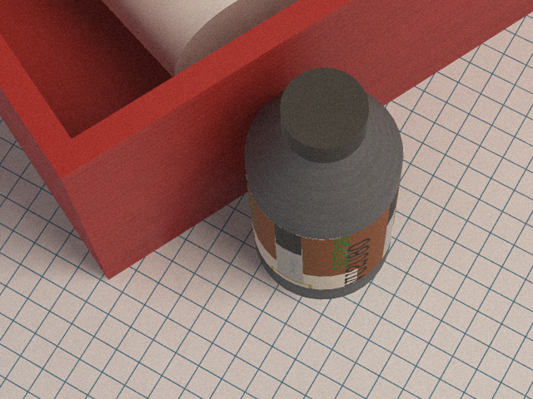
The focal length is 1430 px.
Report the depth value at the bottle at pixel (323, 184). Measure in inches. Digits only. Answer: 19.6
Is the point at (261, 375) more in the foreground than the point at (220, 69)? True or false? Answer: False
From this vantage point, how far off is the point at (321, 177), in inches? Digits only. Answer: 19.5
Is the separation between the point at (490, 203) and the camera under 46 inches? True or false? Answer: True
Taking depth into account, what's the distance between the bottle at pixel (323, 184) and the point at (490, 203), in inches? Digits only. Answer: 5.3
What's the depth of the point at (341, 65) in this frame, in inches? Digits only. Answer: 21.9
